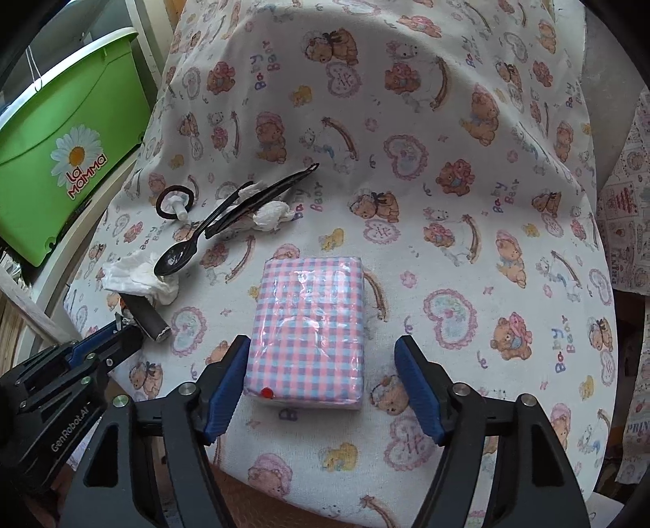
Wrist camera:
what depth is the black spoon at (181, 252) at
15.6 centimetres
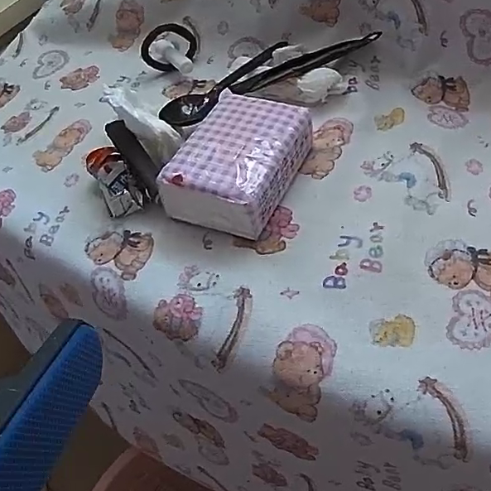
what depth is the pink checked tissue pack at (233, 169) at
22.9 centimetres
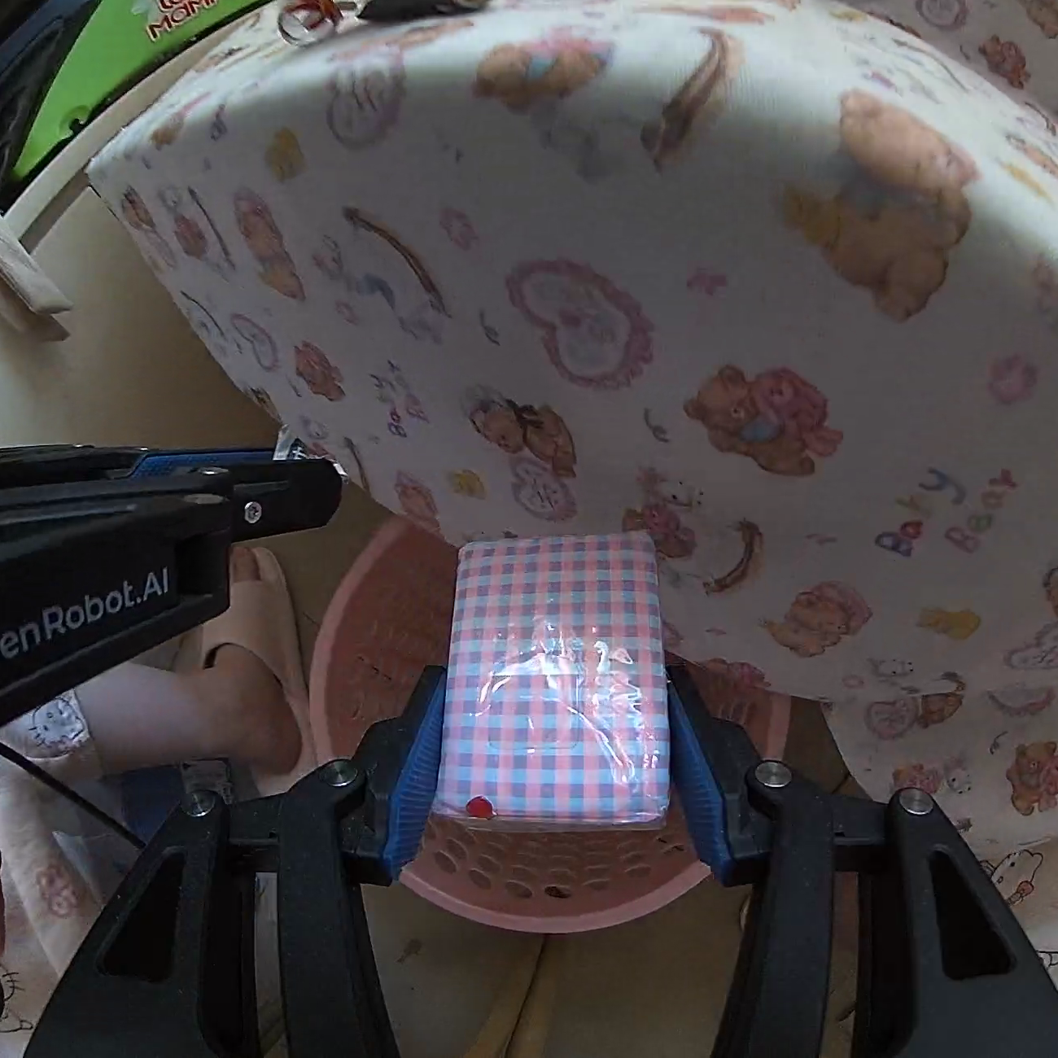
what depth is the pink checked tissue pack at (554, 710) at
10.1 centimetres
